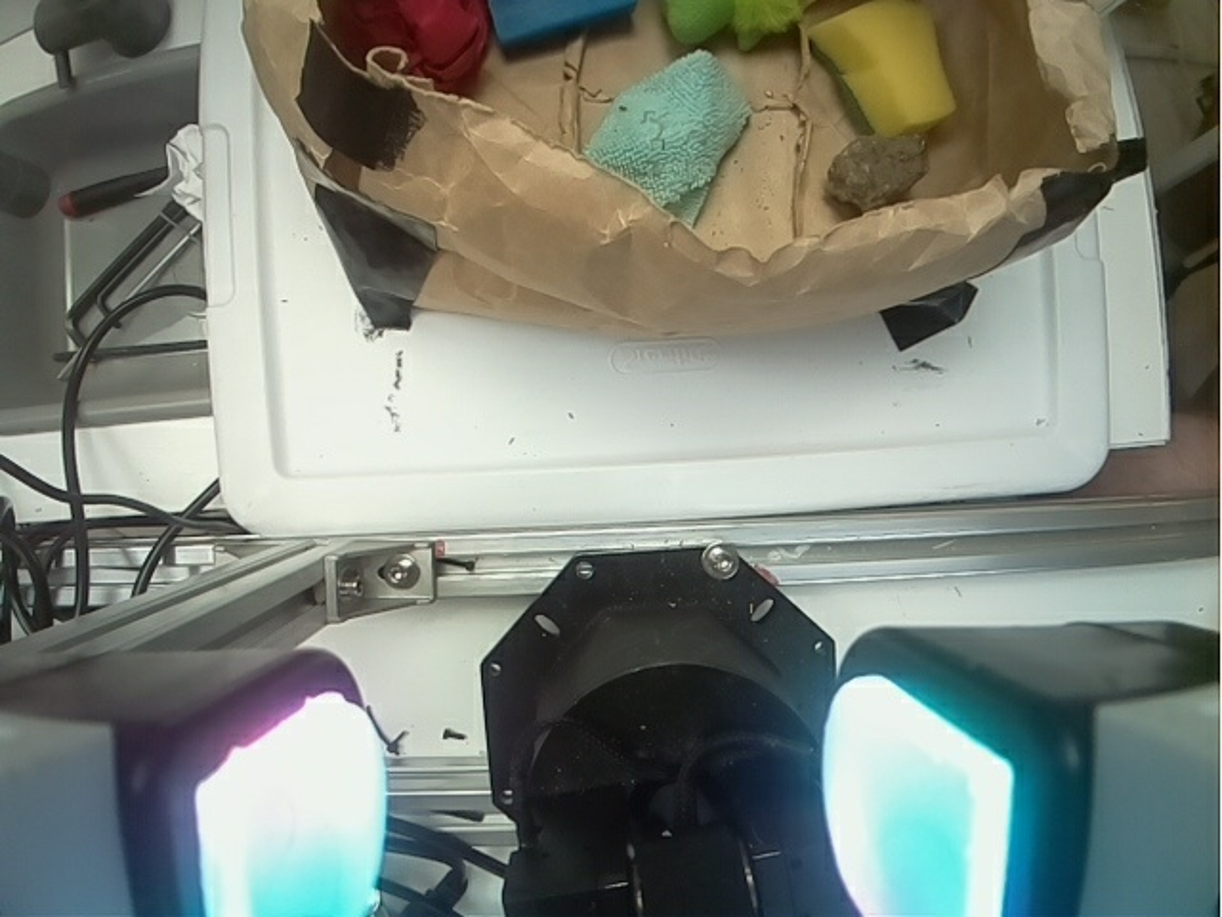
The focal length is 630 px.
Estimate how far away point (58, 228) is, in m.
0.359
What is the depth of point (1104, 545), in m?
0.277
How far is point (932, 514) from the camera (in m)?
0.283
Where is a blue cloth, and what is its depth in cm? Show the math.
Pixel: (669, 125)
Opposite edges: (626, 92), (724, 155)
Apparent size = √((724 - 626)² + (155 - 92)²) = 117 px
Actual size ≈ 4.9 cm
Depth = focal length · actual size / apparent size = 630 · 4.9 / 117 = 26.4 cm
